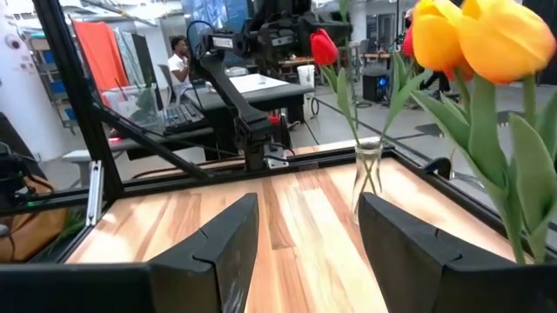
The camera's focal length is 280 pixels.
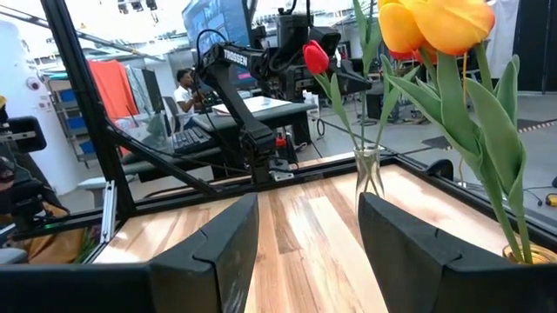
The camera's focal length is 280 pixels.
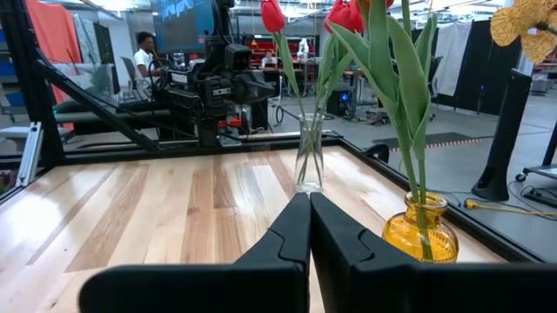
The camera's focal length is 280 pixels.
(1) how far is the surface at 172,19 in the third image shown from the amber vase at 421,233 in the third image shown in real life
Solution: Approx. 141.2 centimetres.
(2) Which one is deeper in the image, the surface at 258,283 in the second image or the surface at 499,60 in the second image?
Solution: The surface at 499,60 in the second image.
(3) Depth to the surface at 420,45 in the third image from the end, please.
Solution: Approx. 16.2 centimetres.
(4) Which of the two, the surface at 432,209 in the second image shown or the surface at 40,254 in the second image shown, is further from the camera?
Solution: The surface at 40,254 in the second image shown.
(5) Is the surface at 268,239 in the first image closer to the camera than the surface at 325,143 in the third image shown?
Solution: Yes.
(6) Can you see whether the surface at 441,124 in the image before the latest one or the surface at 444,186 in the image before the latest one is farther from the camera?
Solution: The surface at 444,186 in the image before the latest one.
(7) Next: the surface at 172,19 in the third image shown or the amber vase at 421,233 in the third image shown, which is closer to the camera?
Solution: The amber vase at 421,233 in the third image shown.
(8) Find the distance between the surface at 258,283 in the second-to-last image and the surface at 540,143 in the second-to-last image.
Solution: Approx. 376.2 centimetres.
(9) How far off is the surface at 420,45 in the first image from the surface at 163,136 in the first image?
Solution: Approx. 93.8 centimetres.
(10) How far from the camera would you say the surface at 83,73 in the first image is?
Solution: Approx. 61.2 centimetres.
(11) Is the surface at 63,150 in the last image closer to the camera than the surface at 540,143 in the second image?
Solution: Yes.
